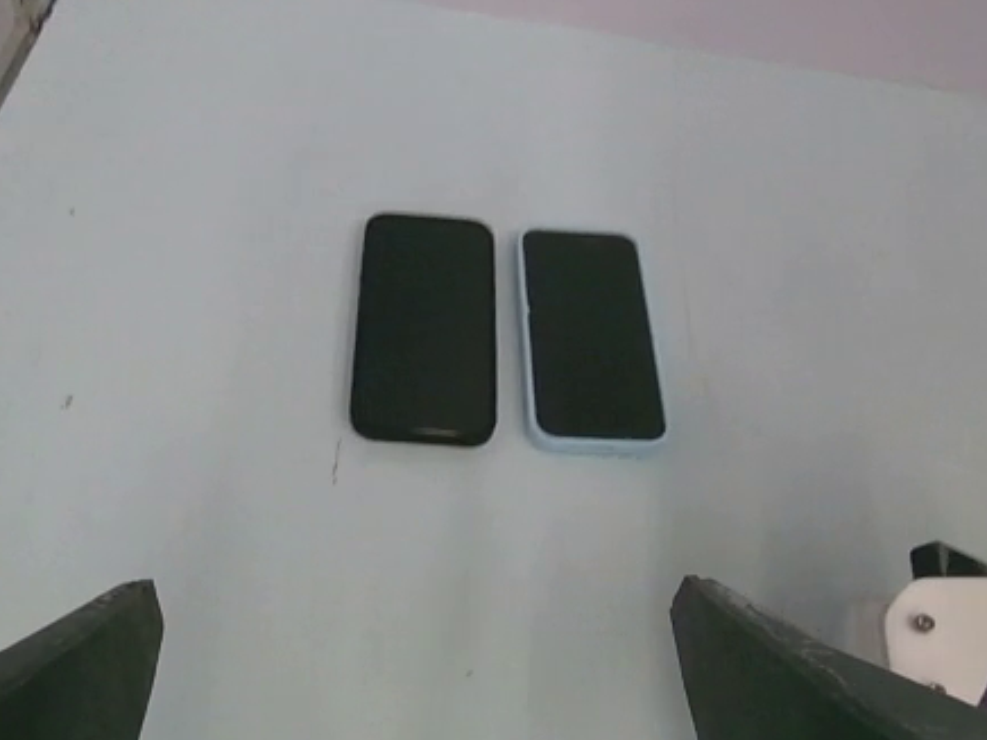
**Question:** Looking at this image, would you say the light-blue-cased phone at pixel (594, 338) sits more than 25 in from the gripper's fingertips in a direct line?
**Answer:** no

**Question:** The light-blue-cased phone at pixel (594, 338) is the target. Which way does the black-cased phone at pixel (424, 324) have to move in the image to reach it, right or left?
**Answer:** right

